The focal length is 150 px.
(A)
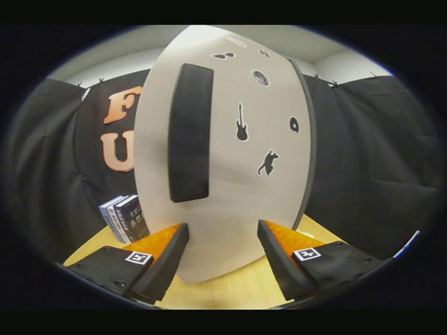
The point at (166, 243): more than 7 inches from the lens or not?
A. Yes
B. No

B

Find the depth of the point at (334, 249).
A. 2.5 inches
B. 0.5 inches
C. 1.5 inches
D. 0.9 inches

A

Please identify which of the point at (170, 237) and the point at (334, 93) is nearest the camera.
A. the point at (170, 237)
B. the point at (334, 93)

A

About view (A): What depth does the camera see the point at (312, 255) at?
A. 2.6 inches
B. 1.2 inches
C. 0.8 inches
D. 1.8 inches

A

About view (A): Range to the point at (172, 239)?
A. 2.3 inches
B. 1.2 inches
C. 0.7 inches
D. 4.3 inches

D

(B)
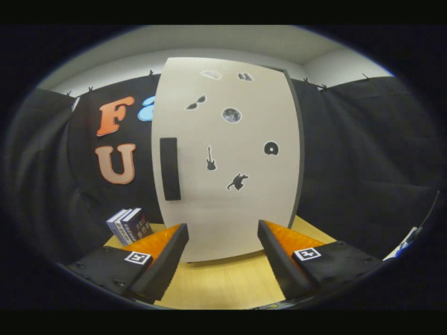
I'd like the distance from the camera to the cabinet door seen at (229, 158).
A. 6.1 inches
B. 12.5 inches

B

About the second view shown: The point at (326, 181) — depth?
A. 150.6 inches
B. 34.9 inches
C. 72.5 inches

B

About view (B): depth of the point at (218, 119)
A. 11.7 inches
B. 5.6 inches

A

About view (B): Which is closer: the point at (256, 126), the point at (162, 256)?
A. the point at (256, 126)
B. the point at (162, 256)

B

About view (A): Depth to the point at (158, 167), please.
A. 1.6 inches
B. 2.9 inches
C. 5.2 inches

C

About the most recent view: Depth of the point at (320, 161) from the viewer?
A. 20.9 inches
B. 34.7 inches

B

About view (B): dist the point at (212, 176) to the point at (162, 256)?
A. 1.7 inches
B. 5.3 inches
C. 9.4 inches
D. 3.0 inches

C

